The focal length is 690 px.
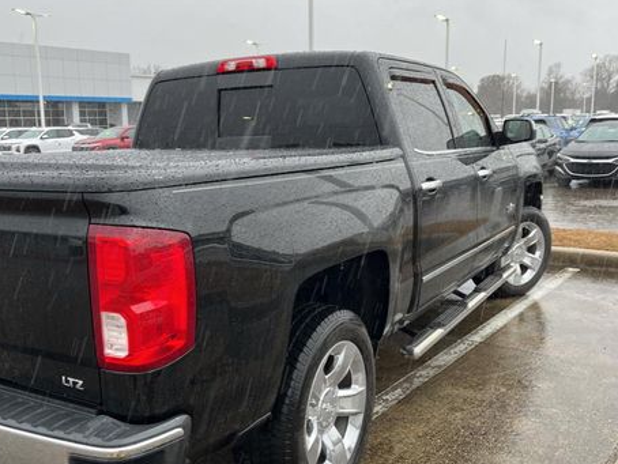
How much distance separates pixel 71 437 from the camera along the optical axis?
2.03 metres

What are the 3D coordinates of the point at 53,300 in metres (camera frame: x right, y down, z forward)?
(-0.81, 0.22, 2.15)

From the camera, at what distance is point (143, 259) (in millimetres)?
2035

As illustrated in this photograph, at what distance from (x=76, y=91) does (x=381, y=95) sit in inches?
2284

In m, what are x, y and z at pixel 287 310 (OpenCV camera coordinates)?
(-0.08, 0.30, 2.60)

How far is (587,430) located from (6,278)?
10.2 feet

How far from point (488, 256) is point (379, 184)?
2.18 m

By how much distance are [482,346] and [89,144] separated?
22.5 meters

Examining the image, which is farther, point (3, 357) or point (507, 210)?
point (507, 210)

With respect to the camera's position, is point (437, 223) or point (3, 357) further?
point (437, 223)

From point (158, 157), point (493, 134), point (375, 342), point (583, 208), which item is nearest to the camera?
point (158, 157)

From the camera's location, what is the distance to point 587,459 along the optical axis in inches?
137

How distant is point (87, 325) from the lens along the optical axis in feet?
6.92

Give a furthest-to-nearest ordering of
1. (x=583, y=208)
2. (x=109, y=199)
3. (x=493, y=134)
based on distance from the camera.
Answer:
(x=583, y=208) > (x=493, y=134) > (x=109, y=199)

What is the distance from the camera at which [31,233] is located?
2.14m

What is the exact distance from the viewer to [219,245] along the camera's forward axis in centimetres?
225

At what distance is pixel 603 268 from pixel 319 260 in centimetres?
588

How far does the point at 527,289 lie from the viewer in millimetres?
6599

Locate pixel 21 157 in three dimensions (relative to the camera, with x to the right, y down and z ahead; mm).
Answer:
(-1138, -296, 2674)

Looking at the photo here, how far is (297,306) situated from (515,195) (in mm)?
3209

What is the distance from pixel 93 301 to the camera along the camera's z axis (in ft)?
6.82

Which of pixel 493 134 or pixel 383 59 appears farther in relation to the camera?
pixel 493 134

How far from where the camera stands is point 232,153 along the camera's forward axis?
3590mm
